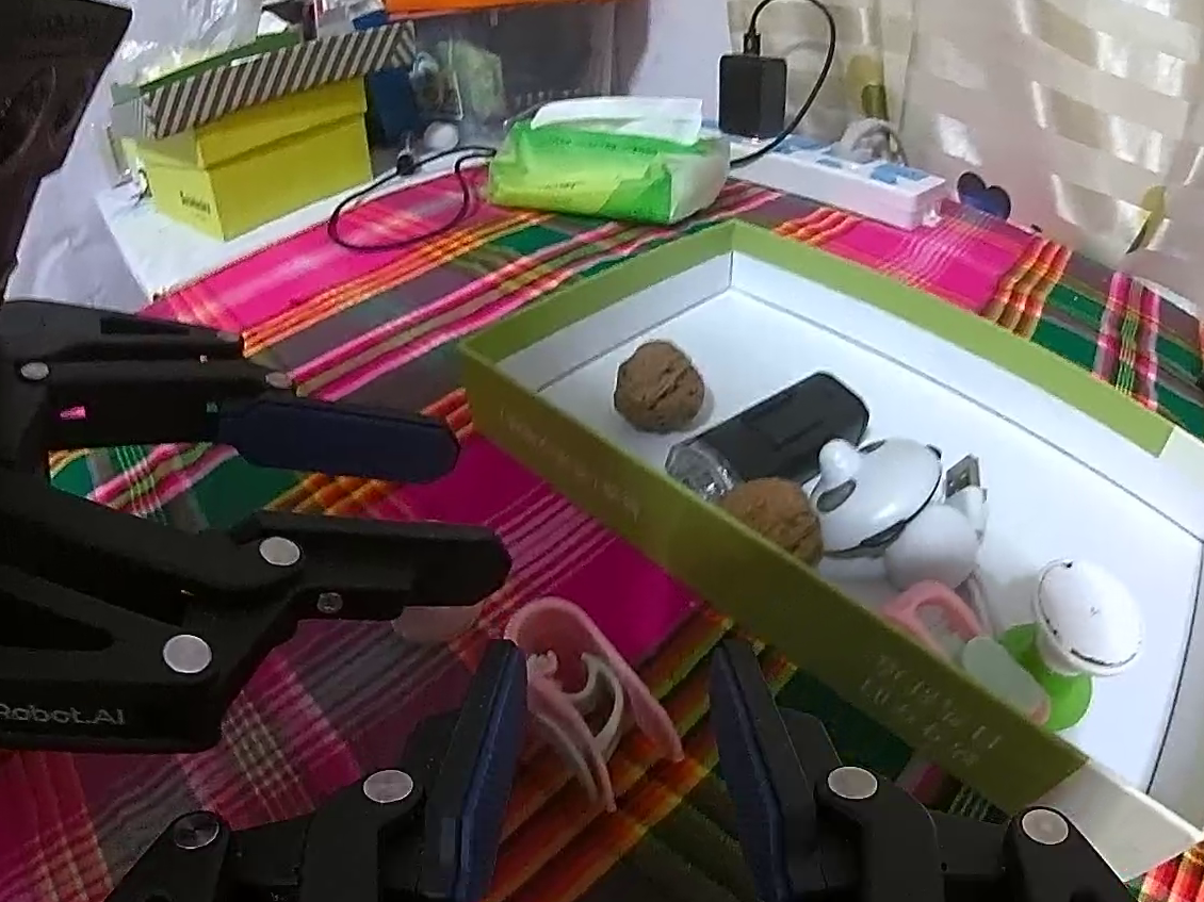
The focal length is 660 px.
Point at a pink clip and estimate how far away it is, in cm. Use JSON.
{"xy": [559, 643], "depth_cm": 14.7}
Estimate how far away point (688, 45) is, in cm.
52.3
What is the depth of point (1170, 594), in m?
0.157
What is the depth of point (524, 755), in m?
0.140
